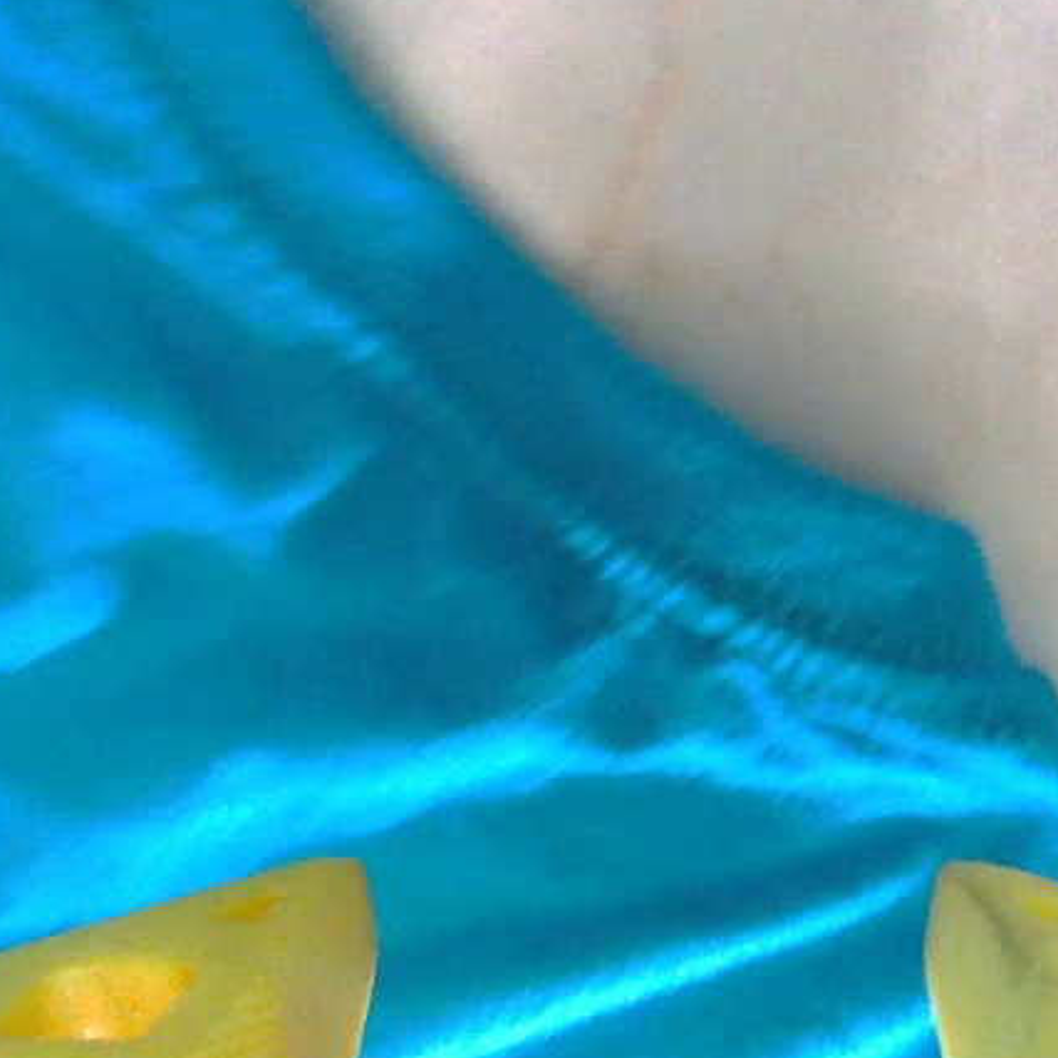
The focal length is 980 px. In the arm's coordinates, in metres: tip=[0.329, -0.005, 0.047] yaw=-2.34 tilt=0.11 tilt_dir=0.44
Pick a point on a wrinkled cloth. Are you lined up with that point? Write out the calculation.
Wrinkled cloth: pixel (283, 536)
Where the gripper would land: (673, 762)
Offset right in the image ≈ -0.045 m
Offset up in the image ≈ 0.026 m
Image right, in the arm's axes = (cos(yaw), sin(yaw)) = (cos(-2.34), sin(-2.34)) = (-0.696, -0.718)
Image up, in the arm's axes = (-sin(yaw), cos(yaw)) = (0.718, -0.696)
Move = offset right × image right + offset up × image up = -0.045 × (-0.696, -0.718) + 0.026 × (0.718, -0.696) = (0.050, 0.014) m
New position = tip + move = (0.329, -0.005) + (0.050, 0.014) = (0.379, 0.009) m
Distance to move = √(0.050² + 0.014²) = 0.052 m
Lined up (within 0.02 m)? 0.052 ≥ 0.02, so no
